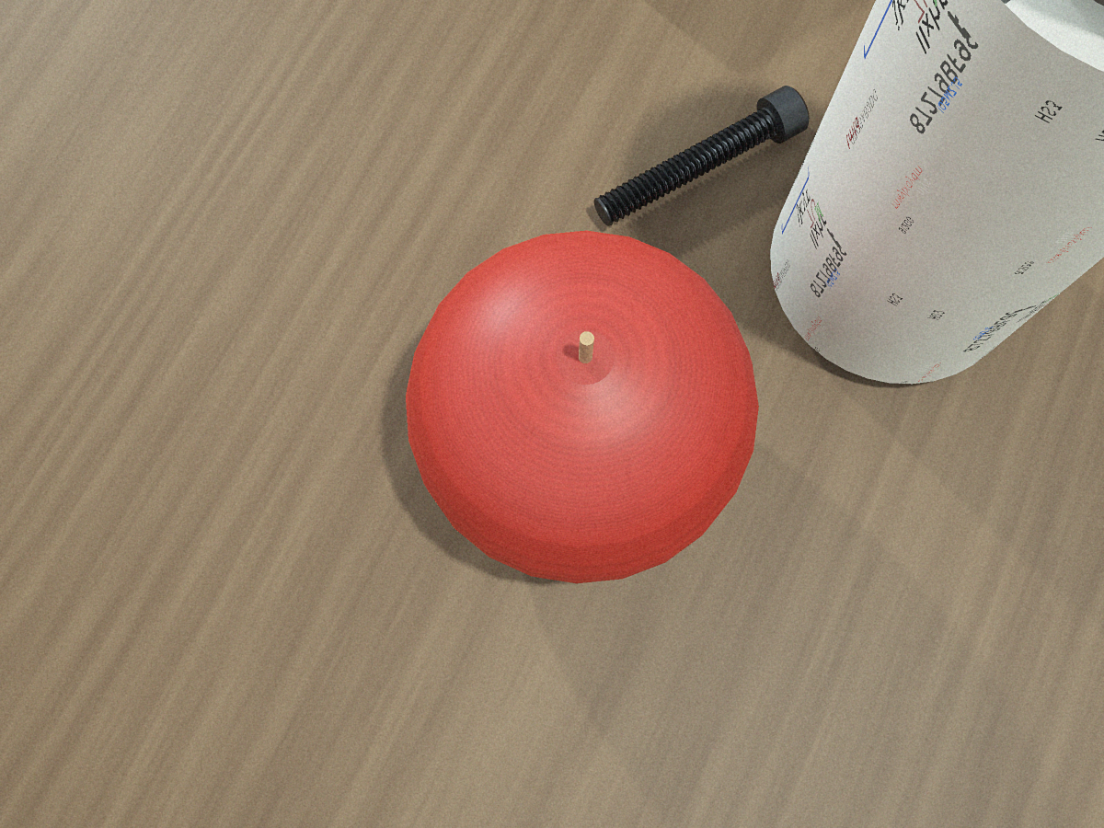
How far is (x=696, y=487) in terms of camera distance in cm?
20.4

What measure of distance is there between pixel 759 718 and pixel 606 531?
2.88 inches

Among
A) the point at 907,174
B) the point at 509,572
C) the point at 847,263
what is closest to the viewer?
the point at 907,174

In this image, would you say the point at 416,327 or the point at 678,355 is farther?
the point at 416,327

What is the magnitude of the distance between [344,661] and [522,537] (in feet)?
0.22

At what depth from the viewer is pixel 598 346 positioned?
19.8 cm

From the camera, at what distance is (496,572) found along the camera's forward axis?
254 millimetres

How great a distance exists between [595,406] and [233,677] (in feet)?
0.37

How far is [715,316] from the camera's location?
0.21 m

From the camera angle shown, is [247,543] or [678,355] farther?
[247,543]

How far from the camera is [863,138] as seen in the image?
0.629ft

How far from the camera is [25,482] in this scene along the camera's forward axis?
0.855 ft

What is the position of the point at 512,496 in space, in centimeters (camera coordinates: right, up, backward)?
(-0.7, -1.5, -20.1)

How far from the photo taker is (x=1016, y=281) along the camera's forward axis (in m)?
0.20

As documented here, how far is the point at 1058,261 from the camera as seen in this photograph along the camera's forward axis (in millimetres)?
190

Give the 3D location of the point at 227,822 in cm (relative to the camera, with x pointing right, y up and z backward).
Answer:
(-7.1, -8.9, -24.0)

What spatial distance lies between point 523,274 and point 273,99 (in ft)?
0.39
